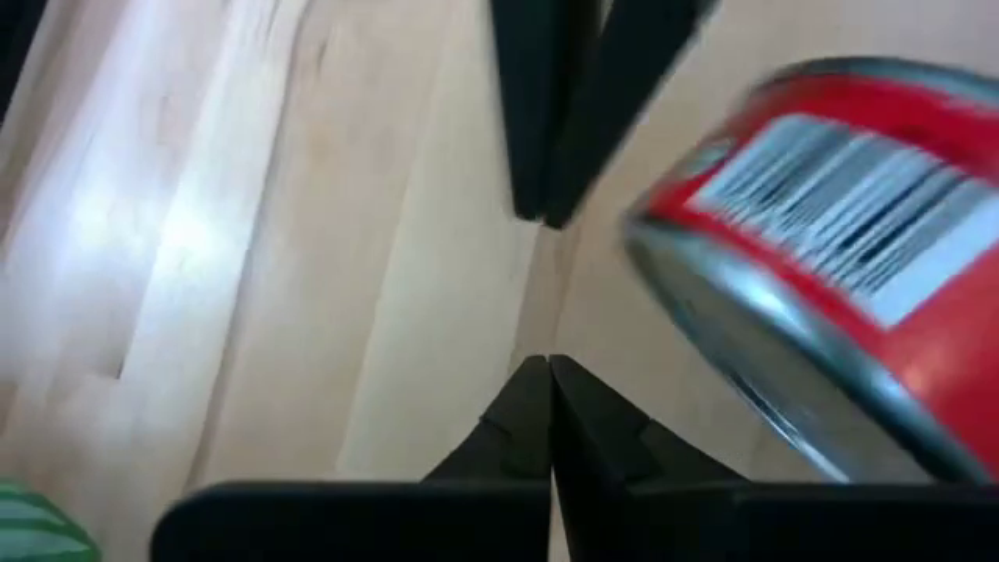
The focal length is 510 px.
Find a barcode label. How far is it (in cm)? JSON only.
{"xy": [848, 197], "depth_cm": 5.5}
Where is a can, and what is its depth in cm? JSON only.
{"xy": [814, 231], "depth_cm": 5.5}
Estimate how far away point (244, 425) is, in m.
0.156
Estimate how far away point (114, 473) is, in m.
0.164
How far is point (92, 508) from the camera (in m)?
0.164
